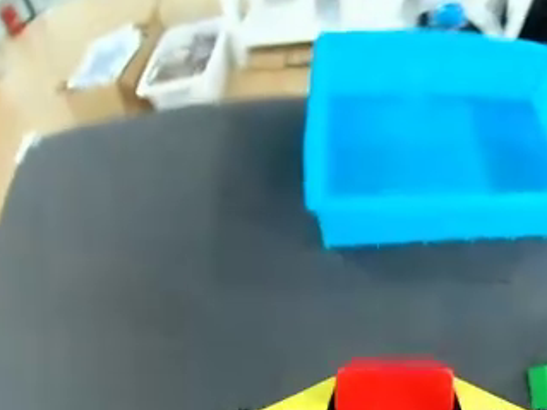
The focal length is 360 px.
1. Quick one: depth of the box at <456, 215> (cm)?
20
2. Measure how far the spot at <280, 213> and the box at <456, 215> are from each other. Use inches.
5
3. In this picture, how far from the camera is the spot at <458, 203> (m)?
0.19
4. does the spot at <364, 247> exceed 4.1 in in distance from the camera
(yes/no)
Yes
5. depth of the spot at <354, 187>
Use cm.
28
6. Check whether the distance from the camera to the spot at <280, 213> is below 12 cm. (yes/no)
No
